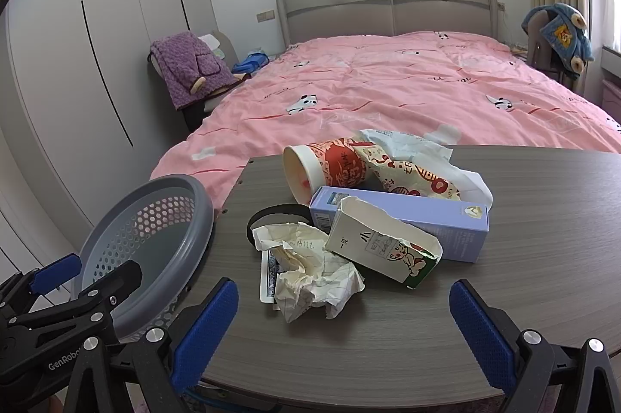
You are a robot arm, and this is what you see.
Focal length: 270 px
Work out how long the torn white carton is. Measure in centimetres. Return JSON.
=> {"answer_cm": 8.1}
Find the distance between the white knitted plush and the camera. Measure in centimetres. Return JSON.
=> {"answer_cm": null}
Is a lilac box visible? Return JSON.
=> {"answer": true}
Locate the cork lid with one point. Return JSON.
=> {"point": null}
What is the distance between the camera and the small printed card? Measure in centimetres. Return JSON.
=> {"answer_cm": 21.1}
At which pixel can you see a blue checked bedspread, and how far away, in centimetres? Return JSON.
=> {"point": null, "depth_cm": null}
